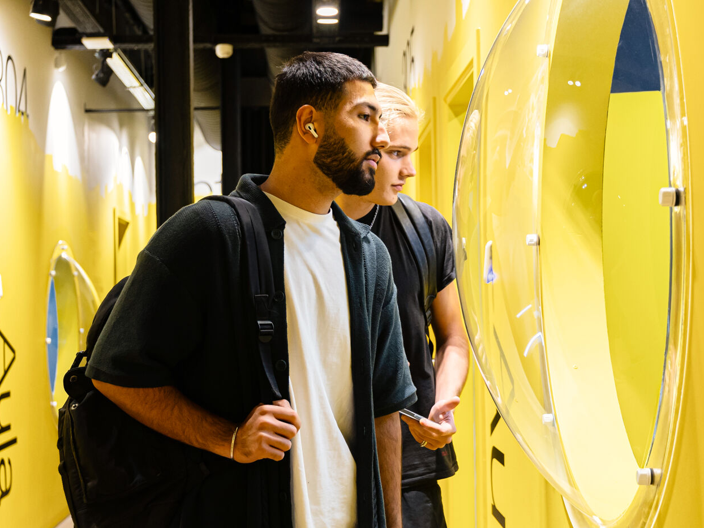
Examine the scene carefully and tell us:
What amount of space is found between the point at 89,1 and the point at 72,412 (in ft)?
18.1

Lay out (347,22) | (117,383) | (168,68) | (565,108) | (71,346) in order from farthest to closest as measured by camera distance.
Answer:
(347,22)
(71,346)
(168,68)
(565,108)
(117,383)

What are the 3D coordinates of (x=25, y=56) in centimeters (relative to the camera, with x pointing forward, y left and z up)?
(483, 227, 144)

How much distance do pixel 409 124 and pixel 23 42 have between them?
3895 millimetres

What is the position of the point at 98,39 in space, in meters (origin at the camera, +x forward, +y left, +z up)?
(5.48, 2.00, 1.77)

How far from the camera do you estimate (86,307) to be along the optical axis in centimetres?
588

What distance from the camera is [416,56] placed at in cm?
420

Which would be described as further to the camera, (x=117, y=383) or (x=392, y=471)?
(x=392, y=471)

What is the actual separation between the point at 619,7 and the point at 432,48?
2.42 meters

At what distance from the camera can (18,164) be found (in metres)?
4.61

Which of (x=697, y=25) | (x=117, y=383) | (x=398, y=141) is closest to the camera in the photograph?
(x=697, y=25)

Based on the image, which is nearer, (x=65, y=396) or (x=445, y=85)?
(x=445, y=85)

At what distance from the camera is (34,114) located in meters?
4.99

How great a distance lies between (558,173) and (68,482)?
3.24 ft

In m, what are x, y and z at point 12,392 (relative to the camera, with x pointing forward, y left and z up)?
(4.36, 2.12, -0.80)

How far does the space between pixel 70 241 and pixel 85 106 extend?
4.45 feet

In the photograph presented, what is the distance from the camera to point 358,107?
1338 mm

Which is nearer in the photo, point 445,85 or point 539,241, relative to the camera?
point 539,241

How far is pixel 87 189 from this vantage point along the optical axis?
6217 mm

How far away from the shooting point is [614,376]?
1.23 meters

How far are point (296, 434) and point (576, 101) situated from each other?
0.79 metres

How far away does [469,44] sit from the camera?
8.36ft

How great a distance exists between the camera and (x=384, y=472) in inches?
57.2
